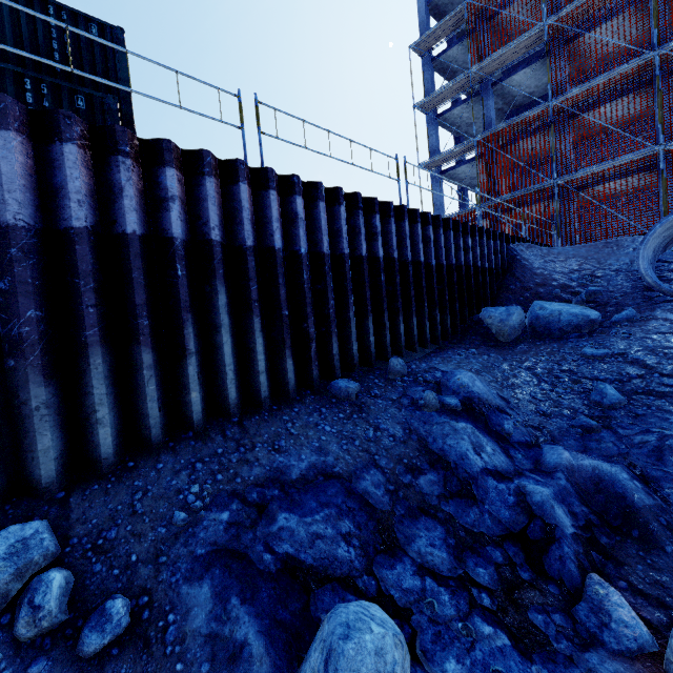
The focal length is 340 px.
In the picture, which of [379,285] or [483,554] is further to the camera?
[379,285]

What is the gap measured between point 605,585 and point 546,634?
73 cm

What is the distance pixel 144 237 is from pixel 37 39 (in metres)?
7.41

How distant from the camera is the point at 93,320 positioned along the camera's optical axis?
144 inches

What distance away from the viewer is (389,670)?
198 centimetres

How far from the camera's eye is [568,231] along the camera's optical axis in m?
19.0

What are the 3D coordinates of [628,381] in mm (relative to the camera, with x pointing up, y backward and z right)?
(-771, -5805, 5034)

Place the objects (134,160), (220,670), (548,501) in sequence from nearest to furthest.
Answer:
(220,670) → (548,501) → (134,160)

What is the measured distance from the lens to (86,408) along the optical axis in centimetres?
365

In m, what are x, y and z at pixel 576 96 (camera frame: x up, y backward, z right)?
(11.86, -16.61, 11.86)

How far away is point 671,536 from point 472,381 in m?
2.82

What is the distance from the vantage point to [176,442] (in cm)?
416

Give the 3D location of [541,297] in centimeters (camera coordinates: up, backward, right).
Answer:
(118, -1006, 612)

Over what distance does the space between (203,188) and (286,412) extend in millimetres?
3339

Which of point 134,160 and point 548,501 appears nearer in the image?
point 548,501

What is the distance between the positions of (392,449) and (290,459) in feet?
4.50

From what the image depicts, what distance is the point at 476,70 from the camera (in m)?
20.3

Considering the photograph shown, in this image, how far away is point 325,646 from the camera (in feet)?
6.81

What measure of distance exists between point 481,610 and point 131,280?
4.83 metres

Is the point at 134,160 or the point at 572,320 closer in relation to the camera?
the point at 134,160

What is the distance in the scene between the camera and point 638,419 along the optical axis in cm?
506

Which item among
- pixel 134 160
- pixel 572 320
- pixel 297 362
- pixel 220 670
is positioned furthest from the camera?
pixel 572 320

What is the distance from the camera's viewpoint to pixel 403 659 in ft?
6.92
